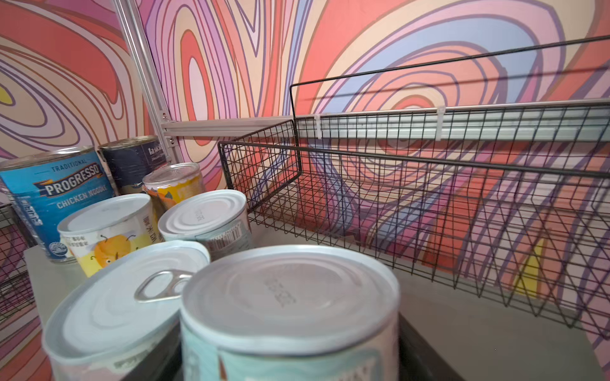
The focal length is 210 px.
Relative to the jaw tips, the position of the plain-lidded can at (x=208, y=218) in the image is higher.
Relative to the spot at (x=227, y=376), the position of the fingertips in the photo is higher.
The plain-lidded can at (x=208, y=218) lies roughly 4 in from the fingertips.
